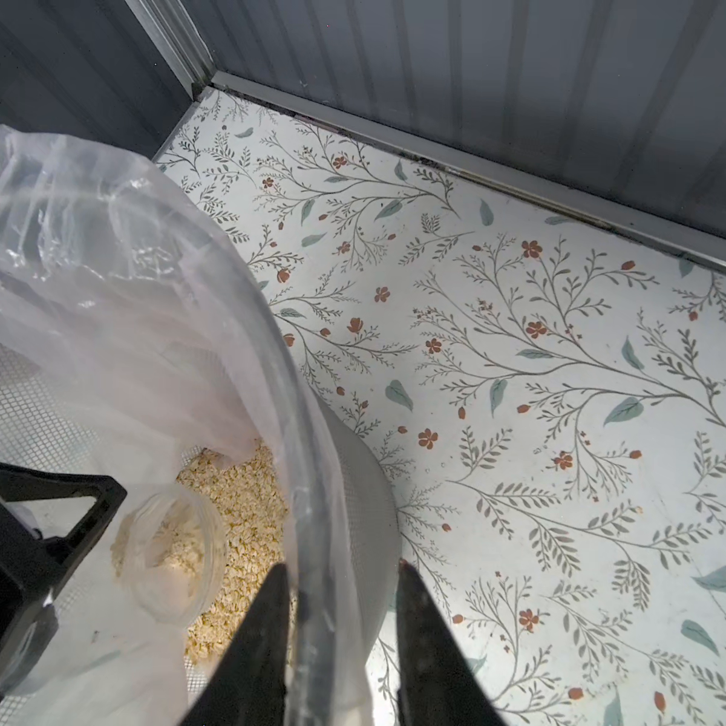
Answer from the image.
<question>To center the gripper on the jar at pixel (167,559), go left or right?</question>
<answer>Left.</answer>
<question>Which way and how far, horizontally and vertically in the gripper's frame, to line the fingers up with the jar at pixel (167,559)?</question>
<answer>Left by 15 cm, down by 20 cm.</answer>
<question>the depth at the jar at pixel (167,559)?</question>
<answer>~33 cm.</answer>
